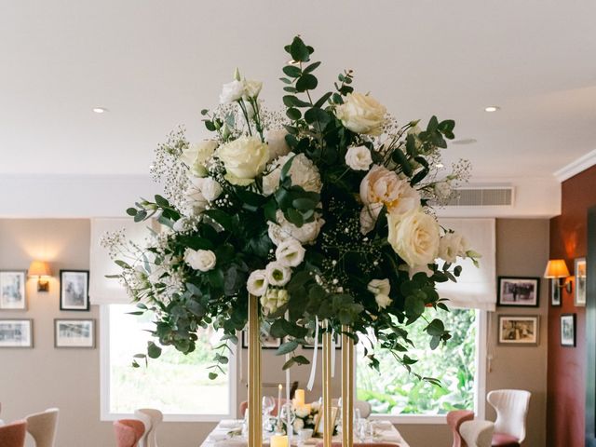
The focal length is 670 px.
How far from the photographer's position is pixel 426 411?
708 centimetres

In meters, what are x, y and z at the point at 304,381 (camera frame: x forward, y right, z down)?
(6.96, 0.06, 1.64)

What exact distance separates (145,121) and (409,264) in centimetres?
379

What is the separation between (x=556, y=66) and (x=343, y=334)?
2623 millimetres

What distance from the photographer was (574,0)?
2584 millimetres

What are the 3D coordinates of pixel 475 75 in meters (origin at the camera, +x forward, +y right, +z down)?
(3.56, 0.94, -0.78)

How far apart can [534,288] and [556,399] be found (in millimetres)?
1124

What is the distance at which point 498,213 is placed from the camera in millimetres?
6734

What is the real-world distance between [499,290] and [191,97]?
4260 millimetres

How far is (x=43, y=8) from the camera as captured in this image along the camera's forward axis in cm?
272

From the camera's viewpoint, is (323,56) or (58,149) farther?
(58,149)

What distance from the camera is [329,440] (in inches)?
56.0

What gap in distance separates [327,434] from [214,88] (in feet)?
9.12

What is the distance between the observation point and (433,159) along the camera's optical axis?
4.52ft

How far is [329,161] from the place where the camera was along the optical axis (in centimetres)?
124

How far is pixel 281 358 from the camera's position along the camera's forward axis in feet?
22.6

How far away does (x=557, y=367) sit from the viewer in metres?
6.58

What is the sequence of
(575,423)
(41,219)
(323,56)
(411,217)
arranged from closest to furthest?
(411,217) → (323,56) → (575,423) → (41,219)

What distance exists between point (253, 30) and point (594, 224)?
12.6ft

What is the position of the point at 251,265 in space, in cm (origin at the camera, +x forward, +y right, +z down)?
(125, -9, 8)

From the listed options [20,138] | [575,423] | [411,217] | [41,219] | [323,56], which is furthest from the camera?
[41,219]

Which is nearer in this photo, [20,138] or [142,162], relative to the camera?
[20,138]

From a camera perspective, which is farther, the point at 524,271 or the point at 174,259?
the point at 524,271
